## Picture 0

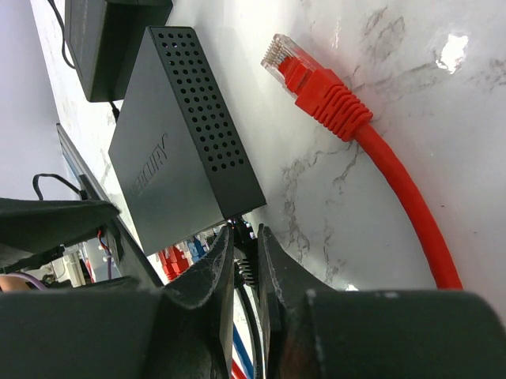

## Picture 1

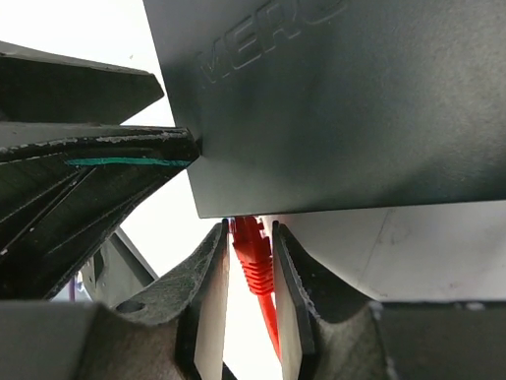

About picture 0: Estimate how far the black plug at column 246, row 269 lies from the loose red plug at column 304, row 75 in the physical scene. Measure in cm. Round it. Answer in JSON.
{"answer_cm": 9}
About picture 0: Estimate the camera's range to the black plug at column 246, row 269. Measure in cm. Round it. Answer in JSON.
{"answer_cm": 15}
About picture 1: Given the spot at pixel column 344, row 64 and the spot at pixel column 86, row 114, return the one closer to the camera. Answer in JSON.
{"answer": "spot at pixel column 344, row 64"}
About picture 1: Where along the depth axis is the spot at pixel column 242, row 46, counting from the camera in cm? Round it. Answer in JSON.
{"answer_cm": 11}
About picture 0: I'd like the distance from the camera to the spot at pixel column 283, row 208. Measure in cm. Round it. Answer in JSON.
{"answer_cm": 14}
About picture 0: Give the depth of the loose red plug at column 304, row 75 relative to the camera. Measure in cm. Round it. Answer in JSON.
{"answer_cm": 10}
